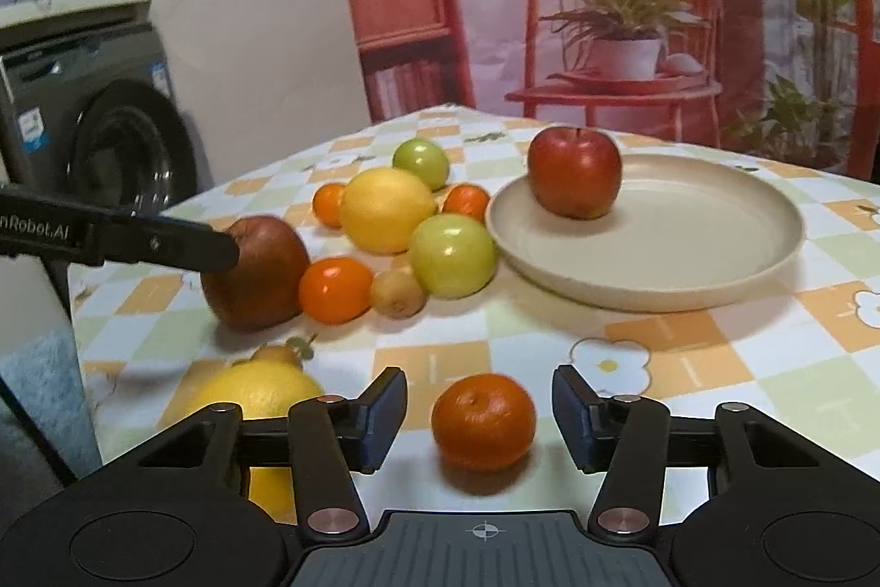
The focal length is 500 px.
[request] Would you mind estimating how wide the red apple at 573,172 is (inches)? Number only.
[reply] 2.4
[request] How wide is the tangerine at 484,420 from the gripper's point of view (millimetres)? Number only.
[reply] 36
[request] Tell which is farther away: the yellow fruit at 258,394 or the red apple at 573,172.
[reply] red apple
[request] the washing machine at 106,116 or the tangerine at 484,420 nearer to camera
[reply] tangerine
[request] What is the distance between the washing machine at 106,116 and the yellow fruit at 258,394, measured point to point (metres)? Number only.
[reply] 1.146
